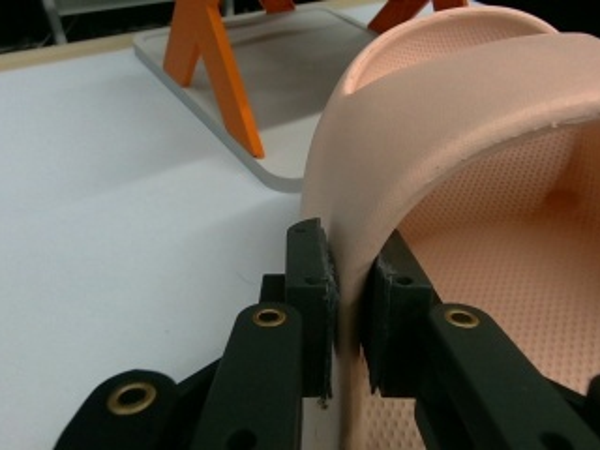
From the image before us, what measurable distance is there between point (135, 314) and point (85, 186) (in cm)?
10.3

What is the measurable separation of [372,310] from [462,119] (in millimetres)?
42

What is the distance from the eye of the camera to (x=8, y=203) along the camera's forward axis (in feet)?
0.764

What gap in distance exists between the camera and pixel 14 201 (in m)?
0.234

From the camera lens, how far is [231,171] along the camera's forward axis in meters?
0.267

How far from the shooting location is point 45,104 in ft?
1.014

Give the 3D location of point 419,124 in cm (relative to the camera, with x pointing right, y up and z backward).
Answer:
(2.5, 2.1, -8.6)

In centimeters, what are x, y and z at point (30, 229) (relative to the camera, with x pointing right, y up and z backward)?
(-14.5, -0.3, -22.0)

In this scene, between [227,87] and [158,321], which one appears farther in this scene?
[227,87]

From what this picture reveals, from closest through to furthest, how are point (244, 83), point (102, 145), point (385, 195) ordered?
1. point (385, 195)
2. point (102, 145)
3. point (244, 83)

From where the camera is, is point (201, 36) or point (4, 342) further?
point (201, 36)

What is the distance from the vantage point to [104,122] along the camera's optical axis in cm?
29.7

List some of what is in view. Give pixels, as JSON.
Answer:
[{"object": "thin strap wall", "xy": [469, 104]}]

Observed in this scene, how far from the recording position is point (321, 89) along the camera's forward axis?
34.1cm

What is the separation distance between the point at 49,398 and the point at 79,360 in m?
0.017

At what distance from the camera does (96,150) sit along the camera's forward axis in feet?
0.895

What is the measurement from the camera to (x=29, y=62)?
401 millimetres

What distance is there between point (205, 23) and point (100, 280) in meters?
0.160
